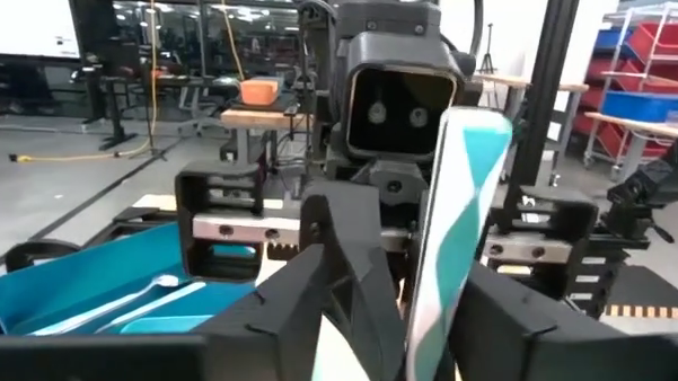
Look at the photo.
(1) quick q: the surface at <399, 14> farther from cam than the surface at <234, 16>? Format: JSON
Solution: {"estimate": false}
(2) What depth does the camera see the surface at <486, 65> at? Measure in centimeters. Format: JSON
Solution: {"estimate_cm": 436.8}
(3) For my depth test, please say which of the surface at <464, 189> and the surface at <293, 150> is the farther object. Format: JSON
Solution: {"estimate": "surface at <293, 150>"}
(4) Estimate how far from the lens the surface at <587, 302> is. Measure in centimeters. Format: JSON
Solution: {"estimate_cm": 72.5}
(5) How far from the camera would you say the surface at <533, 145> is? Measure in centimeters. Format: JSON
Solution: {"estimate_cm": 62.1}
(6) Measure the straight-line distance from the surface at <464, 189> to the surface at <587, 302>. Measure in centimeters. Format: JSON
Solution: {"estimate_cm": 84.7}
